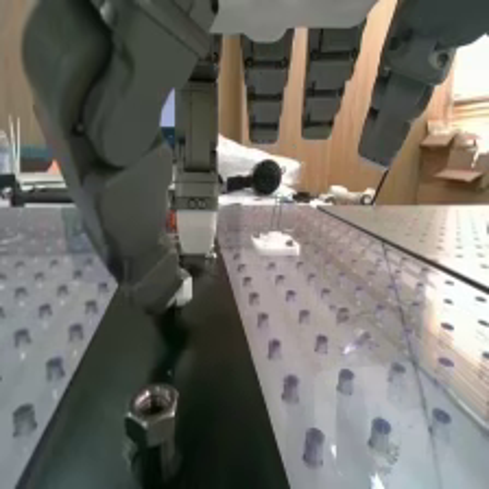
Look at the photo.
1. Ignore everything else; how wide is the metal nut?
1.2 centimeters
